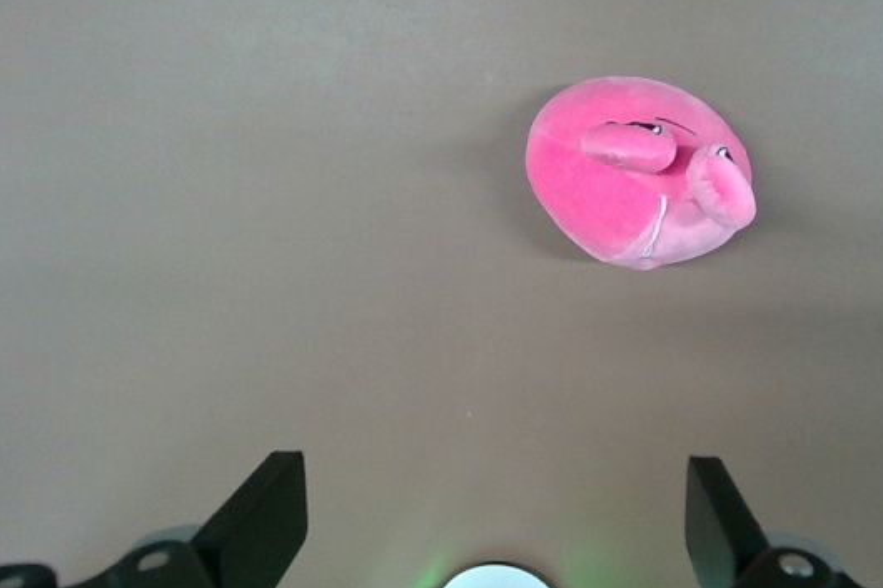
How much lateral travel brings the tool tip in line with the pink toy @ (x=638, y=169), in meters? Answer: 0.078 meters right, more or less.
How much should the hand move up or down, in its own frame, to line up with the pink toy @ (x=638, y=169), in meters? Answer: You'd move 0.094 meters up.
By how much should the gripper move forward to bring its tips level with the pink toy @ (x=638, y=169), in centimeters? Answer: Approx. 28.1 centimeters.
